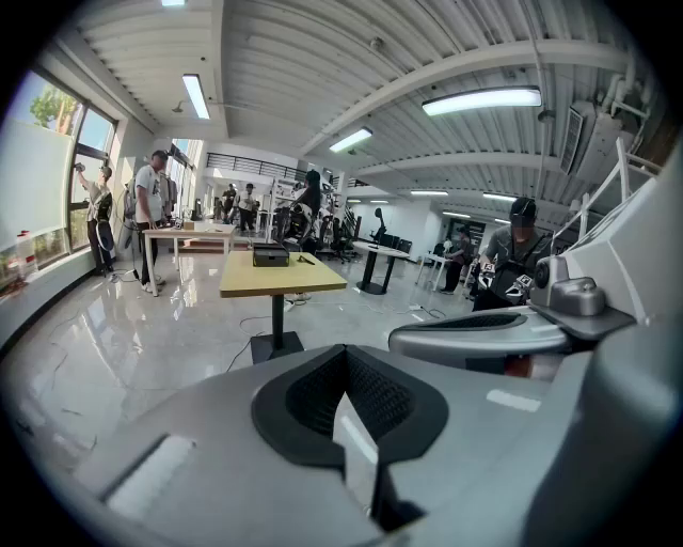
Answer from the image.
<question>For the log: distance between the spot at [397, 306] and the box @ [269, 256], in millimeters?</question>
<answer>Somewhere around 10222 mm.</answer>
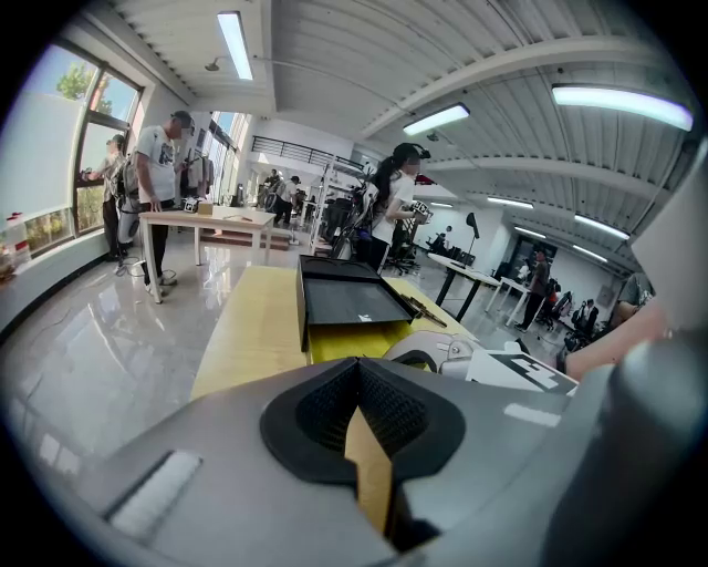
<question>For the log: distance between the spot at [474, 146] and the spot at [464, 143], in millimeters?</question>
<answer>Somewhere around 917 mm.</answer>
